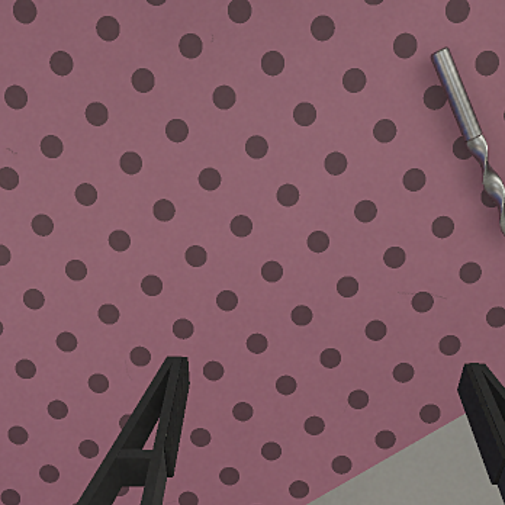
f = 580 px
Tell me whether the drill bit sits left of the fingers. (yes/no)
Answer: No.
Measured only along the gripper's pointing direction, how far away from the fingertips is the drill bit? Round it.
Answer: Estimated 0.08 m.
How far off is the point at (328,31) from whoever took this picture? Round it.
Answer: Approximately 0.19 m.
